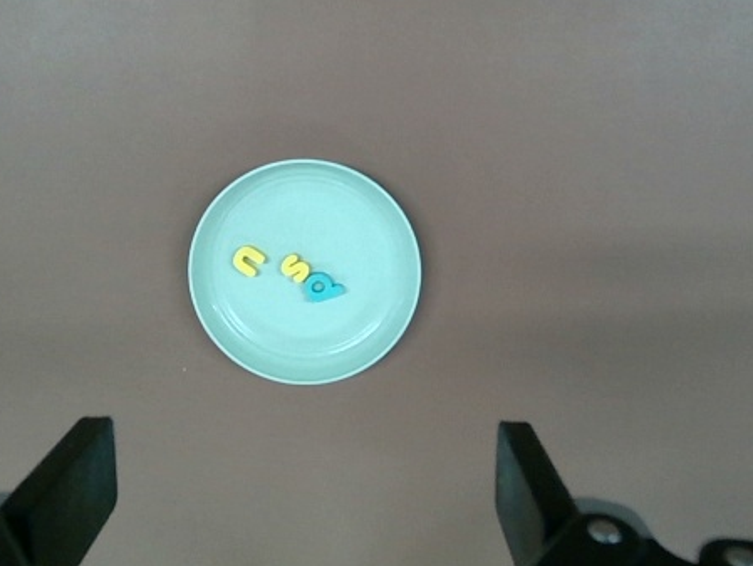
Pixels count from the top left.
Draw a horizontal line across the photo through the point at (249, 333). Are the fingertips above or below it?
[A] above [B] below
B
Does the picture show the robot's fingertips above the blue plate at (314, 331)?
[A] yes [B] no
B
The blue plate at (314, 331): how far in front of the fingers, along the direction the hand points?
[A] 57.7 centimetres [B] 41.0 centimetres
B
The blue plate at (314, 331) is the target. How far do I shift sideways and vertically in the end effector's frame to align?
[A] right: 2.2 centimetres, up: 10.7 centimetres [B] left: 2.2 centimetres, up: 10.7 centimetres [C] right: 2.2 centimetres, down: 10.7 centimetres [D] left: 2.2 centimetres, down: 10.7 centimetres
D
